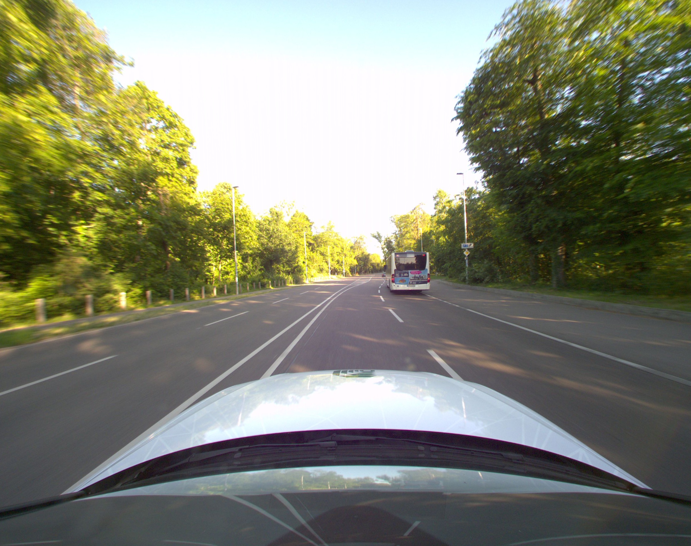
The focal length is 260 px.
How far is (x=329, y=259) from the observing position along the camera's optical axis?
79.9 m

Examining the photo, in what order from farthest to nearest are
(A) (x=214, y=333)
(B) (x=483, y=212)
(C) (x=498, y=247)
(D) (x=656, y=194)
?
1. (B) (x=483, y=212)
2. (C) (x=498, y=247)
3. (D) (x=656, y=194)
4. (A) (x=214, y=333)

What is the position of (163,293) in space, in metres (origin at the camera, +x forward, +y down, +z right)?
(17.27, 1.42, -12.45)

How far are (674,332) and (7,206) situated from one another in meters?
20.4

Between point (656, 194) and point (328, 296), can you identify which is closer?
point (656, 194)

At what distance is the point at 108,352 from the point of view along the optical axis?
214 inches

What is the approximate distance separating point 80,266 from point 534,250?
24402 millimetres

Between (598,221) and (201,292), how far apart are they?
2488cm

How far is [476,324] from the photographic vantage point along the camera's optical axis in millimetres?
7630

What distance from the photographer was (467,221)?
2893 cm

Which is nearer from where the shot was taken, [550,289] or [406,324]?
[406,324]

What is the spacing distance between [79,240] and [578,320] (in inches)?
928

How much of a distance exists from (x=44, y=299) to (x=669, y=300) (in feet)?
75.2

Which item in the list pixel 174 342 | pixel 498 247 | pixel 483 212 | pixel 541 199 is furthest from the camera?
pixel 483 212

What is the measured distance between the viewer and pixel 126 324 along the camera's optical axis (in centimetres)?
882

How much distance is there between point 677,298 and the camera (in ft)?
28.5

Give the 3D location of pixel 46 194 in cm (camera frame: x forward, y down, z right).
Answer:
(988, -290, -1160)

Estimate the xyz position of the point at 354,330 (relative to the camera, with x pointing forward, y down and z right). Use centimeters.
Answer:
(696, 158, 12)

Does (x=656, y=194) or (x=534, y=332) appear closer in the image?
(x=534, y=332)

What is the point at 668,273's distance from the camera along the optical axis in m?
9.33

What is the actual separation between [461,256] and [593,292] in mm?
14417

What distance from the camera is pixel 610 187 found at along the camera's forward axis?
36.1 feet

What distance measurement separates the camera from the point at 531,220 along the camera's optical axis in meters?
14.8
